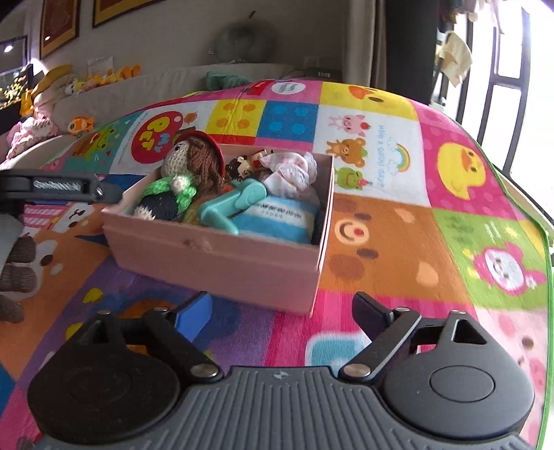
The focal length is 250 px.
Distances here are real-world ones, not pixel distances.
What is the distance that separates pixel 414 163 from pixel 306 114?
0.694ft

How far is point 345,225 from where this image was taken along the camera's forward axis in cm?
30.7

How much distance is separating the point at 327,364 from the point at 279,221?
0.388 ft

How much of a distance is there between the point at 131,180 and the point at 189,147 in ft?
0.78

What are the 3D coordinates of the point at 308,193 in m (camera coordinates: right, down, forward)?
(0.030, -0.044, 0.280)

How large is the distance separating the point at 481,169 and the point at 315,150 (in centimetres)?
33.6

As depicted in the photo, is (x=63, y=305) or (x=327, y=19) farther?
(x=327, y=19)

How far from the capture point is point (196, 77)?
1.02 m

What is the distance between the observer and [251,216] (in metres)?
0.22

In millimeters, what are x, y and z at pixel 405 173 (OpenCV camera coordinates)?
(211, -102, 391)

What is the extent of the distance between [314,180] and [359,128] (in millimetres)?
199

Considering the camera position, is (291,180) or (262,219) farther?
(291,180)

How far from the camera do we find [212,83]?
0.95 m

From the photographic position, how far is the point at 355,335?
0.19m

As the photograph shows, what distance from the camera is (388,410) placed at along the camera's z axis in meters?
0.04

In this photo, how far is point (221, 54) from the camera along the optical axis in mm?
1029

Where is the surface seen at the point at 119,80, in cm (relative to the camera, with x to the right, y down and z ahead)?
(-94.9, -90.6, 110.9)

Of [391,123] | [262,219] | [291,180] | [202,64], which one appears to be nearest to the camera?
[262,219]

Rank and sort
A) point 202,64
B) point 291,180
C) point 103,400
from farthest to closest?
point 202,64 → point 291,180 → point 103,400

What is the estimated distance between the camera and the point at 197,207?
23.1cm

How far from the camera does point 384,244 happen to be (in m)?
0.28

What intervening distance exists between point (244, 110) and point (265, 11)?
3.380ft
